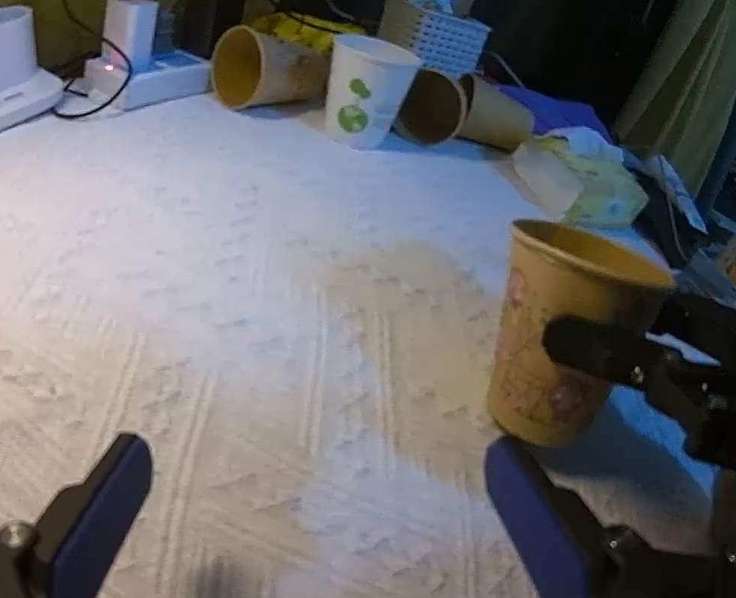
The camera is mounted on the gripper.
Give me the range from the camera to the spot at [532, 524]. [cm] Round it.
9 cm

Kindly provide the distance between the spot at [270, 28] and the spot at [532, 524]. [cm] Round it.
48 cm

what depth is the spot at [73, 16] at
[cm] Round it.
27 cm

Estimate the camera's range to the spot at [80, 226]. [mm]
200 mm

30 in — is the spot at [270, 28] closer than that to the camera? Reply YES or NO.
YES

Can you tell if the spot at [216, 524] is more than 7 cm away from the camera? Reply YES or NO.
YES

